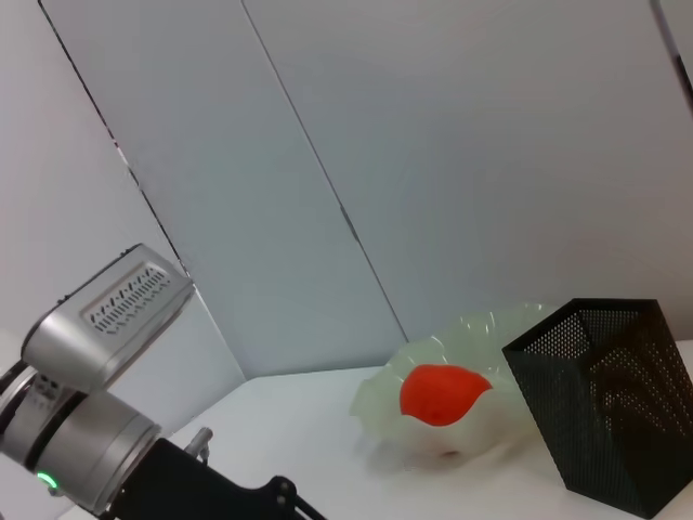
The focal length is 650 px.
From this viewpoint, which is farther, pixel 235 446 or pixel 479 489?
pixel 235 446

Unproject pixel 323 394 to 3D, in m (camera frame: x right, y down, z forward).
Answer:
(-0.040, 0.176, 0.863)

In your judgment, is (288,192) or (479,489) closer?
(479,489)

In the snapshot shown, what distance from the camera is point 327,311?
91.2 cm

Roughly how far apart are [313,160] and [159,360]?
45.7 cm

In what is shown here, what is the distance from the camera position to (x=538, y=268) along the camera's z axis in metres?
0.662

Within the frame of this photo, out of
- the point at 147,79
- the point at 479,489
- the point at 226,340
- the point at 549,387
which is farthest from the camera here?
the point at 226,340

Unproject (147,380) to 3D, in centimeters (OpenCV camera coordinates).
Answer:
(-32.1, 18.6, 102.9)

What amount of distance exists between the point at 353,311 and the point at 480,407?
39.1 centimetres

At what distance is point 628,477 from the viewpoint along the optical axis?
0.383 meters

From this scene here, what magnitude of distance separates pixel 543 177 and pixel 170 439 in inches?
27.20

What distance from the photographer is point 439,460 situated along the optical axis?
0.563 meters

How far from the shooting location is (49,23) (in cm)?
102.1

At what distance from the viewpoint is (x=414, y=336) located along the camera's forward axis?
82.4 cm

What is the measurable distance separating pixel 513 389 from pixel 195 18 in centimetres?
57.6

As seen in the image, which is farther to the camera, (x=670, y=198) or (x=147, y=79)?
(x=147, y=79)

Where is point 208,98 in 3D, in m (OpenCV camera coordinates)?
(-0.191, -0.215, 0.865)

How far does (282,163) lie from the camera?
0.833 meters

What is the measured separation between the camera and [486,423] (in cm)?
51.5

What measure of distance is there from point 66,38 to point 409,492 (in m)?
0.861

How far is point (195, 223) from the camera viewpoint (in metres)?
1.021

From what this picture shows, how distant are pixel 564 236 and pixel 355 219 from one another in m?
0.262

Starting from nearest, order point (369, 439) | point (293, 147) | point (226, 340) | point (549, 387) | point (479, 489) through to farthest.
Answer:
1. point (549, 387)
2. point (479, 489)
3. point (369, 439)
4. point (293, 147)
5. point (226, 340)
